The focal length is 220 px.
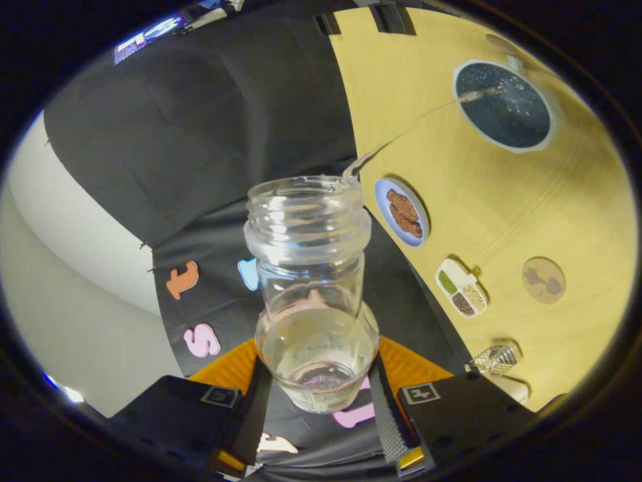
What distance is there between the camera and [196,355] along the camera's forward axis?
855mm

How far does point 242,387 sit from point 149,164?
4.270 feet

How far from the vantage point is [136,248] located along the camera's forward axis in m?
1.34

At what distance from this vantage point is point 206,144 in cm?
88.2

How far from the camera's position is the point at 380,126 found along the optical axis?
41.8 centimetres

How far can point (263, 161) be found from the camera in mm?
1028

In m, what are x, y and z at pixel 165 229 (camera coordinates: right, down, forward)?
(-1.081, -0.106, 1.248)

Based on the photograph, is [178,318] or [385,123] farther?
[178,318]

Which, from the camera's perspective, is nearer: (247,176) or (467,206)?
(467,206)

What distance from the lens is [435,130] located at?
0.28m

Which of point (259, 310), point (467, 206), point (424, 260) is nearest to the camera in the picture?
point (467, 206)

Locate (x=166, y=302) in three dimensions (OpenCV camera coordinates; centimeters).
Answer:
(-97.8, 43.0, 108.4)

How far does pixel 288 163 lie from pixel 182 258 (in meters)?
0.94

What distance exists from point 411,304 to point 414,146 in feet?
1.94

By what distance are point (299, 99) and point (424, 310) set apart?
3.679 feet

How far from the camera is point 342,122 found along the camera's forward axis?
930 mm

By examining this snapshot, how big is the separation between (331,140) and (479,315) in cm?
103.8

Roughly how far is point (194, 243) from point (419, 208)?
1271 millimetres

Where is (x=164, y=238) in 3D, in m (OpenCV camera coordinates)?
(-1.138, -0.033, 1.307)

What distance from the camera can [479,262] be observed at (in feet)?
1.06

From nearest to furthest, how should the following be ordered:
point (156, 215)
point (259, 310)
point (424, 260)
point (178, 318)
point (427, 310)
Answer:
point (424, 260) < point (427, 310) < point (259, 310) < point (178, 318) < point (156, 215)

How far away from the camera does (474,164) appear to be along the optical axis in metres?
0.24

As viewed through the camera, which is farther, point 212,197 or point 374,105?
point 212,197
